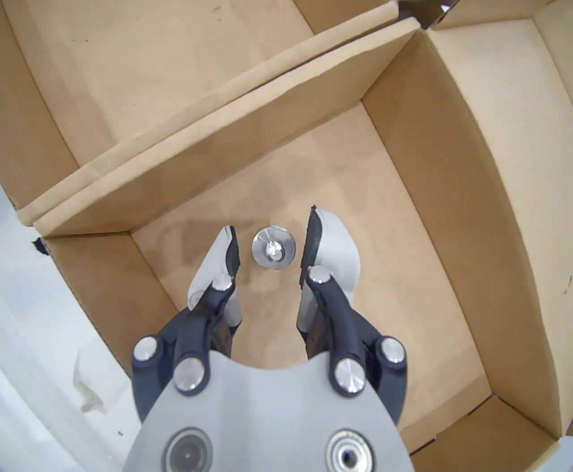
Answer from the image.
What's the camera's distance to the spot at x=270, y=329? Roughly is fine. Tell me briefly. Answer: Maybe 166 mm.
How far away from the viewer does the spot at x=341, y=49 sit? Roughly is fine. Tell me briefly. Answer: Roughly 94 mm.
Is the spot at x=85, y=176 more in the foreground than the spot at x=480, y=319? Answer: yes
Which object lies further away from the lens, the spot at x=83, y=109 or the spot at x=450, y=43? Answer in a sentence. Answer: I'd go with the spot at x=83, y=109.
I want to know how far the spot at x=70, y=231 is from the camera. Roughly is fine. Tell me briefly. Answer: Depth: 101 mm.
